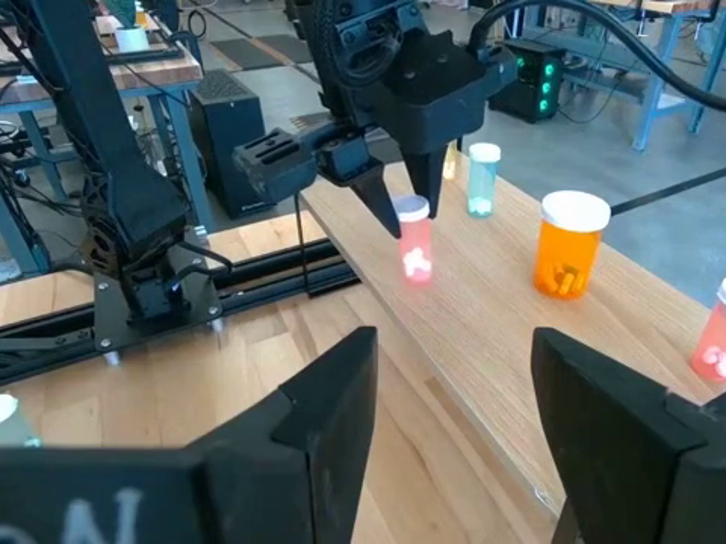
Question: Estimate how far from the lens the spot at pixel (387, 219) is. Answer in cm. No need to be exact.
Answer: 34 centimetres

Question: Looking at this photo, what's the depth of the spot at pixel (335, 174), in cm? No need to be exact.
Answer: 30 centimetres

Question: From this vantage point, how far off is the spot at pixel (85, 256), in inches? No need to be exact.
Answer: 20 inches

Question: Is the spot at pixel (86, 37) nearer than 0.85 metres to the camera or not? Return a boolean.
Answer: True

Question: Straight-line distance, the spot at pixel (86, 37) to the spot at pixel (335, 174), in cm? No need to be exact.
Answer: 26 centimetres

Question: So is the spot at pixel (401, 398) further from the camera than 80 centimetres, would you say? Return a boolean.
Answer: False

